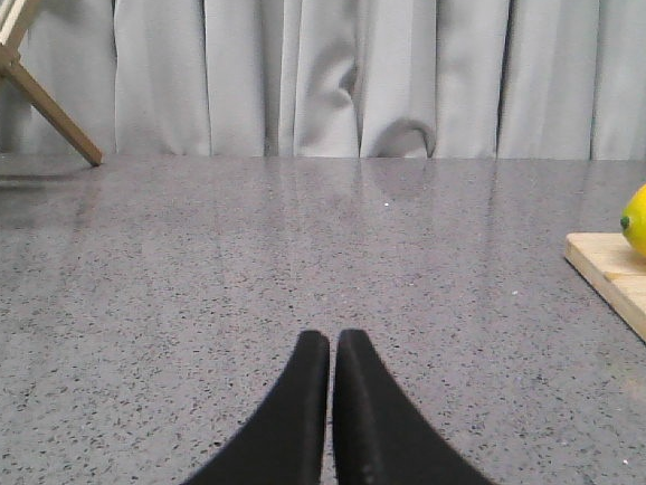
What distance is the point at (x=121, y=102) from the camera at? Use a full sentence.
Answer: The point at (x=121, y=102) appears at a camera distance of 71.2cm.
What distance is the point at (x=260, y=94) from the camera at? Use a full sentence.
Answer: The point at (x=260, y=94) appears at a camera distance of 71.1cm.
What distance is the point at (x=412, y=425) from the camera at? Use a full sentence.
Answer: The point at (x=412, y=425) appears at a camera distance of 8.0cm.
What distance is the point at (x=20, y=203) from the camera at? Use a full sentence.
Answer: The point at (x=20, y=203) appears at a camera distance of 54.0cm.
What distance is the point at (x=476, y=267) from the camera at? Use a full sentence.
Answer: The point at (x=476, y=267) appears at a camera distance of 39.8cm.
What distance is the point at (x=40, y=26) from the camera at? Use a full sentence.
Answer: The point at (x=40, y=26) appears at a camera distance of 67.8cm.
